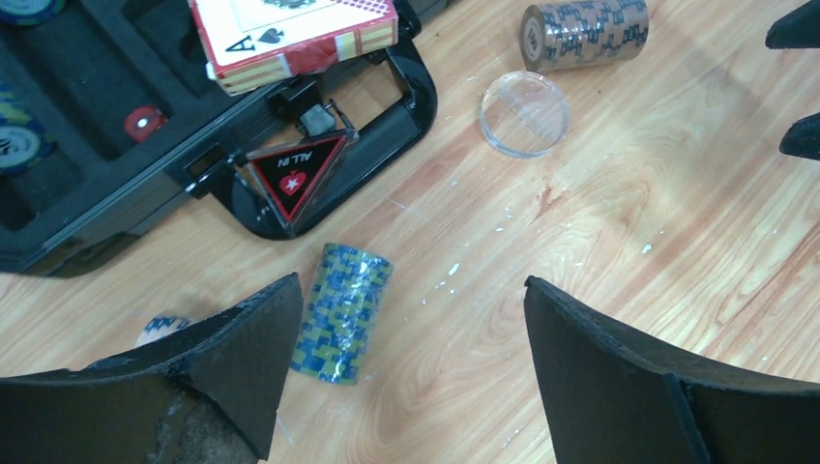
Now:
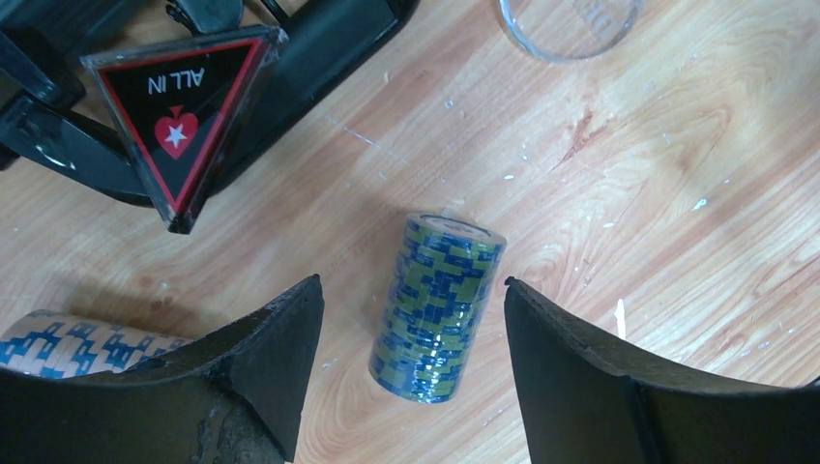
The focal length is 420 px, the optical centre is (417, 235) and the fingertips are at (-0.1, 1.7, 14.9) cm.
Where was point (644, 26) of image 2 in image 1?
[574, 137]
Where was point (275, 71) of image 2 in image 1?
[346, 159]
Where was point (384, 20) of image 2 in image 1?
[411, 132]
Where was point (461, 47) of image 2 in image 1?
[460, 151]
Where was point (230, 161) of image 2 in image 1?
[317, 208]
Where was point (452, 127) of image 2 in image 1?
[457, 197]
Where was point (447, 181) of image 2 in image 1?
[456, 232]
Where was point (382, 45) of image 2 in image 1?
[411, 146]
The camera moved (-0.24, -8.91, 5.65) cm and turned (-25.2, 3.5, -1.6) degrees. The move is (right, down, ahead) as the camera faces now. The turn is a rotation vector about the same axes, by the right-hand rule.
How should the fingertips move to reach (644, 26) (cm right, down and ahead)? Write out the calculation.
Match in image 1: (574, 137)
Lens distortion: small
Corrected for the turn = (574, 137) rotated by (25.2, -3.5, 1.6) degrees = (584, -86)
Disparity in y = -86 − 26 = -112 px
Pixels from centre = -86 − 235 = -321 px
Depth = (focal length × move down − pixels from centre × move ahead) / disparity = (420 × (-8.91) − (-321) × 5.65) / (-112) = (-3742.2 − (-1813.65)) / (-112) = -1928.55 / (-112) = 17.2 cm
Right of the camera ≈ 9.4 cm
Down from the camera ≈ -8.7 cm
From the fingertips = (right, down, depth) − fingertips = (9.4, -8.7, 17.2) − (-0.1, 1.7, 14.9) = (9.5, -10.4, 2.3) cm
Would closing now pinch that exact spot? no
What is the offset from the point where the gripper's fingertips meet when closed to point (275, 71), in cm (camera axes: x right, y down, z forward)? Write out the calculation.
Match in image 1: (346, 159)
Lens distortion: small
Corrected for the turn = (346, 159) rotated by (25.2, -3.5, 1.6) degrees = (307, -70)
Disparity in y = -70 − 71 = -141 px
Pixels from centre = -70 − 235 = -305 px
Depth = (focal length × move down − pixels from centre × move ahead) / disparity = (420 × (-8.91) − (-305) × 5.65) / (-141) = (-3742.2 − (-1723.25)) / (-141) = -2018.95 / (-141) = 14.3 cm
Right of the camera = (x − centre x) × depth / focal length = (275 − 417) × 14.3 / 420 = -4.8 cm
Down from the camera = (y − centre y) × depth / focal length = (71 − 235) × 14.3 / 420 = -5.6 cm
From the fingertips = (right, down, depth) − fingertips = (-4.8, -5.6, 14.3) − (-0.1, 1.7, 14.9) = (-4.7, -7.3, -0.6) cm
Would closing now pinch that exact spot? no
